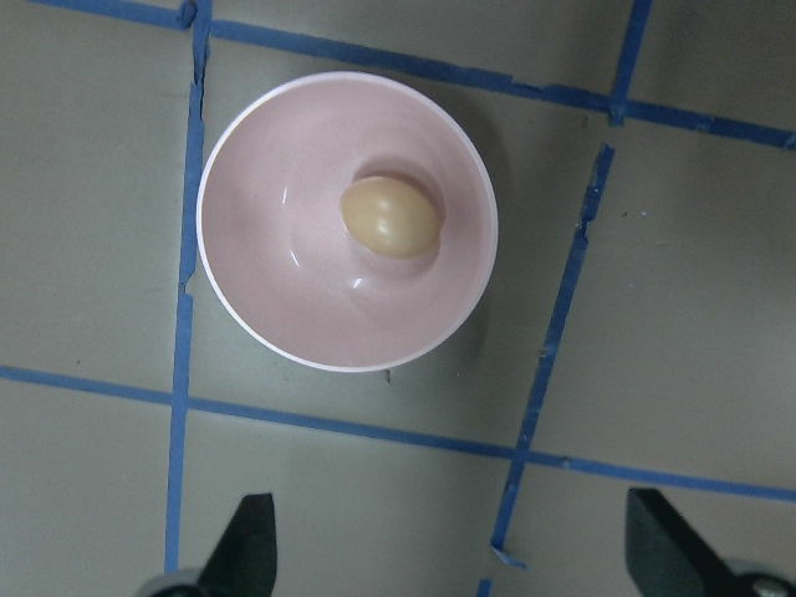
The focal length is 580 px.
forward fingertip travel left to the egg	16.5 centimetres
lateral correction for the egg	1.9 centimetres to the left
the egg vertical alignment error from the tool axis, hand camera	8.4 centimetres up
